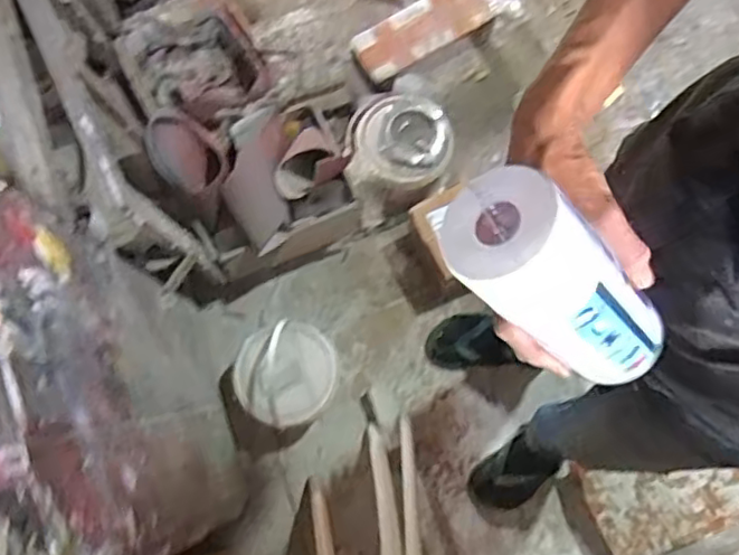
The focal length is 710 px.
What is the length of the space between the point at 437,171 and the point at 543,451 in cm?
56.1

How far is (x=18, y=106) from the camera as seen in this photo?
85.1cm

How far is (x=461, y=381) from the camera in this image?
1.38 meters

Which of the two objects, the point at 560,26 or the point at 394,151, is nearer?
the point at 394,151

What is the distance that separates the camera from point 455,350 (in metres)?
1.37

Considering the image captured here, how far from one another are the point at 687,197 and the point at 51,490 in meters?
0.51

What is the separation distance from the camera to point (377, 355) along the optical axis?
1370 millimetres

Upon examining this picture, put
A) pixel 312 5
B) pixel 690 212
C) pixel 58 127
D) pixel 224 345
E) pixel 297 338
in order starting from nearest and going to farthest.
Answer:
pixel 690 212 < pixel 58 127 < pixel 297 338 < pixel 224 345 < pixel 312 5

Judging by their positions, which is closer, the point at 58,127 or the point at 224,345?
the point at 58,127

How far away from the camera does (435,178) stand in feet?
4.49

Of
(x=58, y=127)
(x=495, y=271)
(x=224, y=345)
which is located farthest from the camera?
(x=224, y=345)

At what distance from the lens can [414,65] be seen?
1.48 metres

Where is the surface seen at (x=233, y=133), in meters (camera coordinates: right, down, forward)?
(-0.246, -0.259, 1.270)

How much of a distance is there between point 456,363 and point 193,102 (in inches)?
27.67

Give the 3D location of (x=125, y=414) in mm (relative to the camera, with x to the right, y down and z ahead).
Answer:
(-268, 150, 774)

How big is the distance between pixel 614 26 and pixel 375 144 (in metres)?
0.94

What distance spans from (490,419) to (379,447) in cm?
22.4

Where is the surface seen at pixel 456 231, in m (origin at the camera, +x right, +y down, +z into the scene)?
(0.043, -0.023, 0.346)

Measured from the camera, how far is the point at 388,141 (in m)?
1.34

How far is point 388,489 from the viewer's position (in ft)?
4.02

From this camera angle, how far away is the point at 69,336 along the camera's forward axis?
2.279 ft

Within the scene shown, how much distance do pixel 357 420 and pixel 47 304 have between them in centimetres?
78.9

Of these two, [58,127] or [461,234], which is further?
[58,127]
